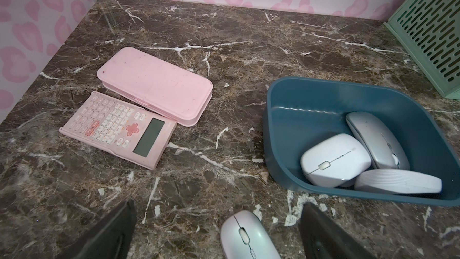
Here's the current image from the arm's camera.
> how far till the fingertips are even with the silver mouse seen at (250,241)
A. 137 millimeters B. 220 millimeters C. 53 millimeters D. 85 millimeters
C
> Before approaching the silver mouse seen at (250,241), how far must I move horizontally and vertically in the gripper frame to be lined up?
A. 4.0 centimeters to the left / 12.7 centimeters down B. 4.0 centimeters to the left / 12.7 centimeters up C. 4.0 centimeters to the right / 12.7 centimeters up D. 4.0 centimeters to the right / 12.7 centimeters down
D
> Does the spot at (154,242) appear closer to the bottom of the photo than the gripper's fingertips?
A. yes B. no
A
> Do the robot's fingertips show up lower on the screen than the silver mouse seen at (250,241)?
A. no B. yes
A
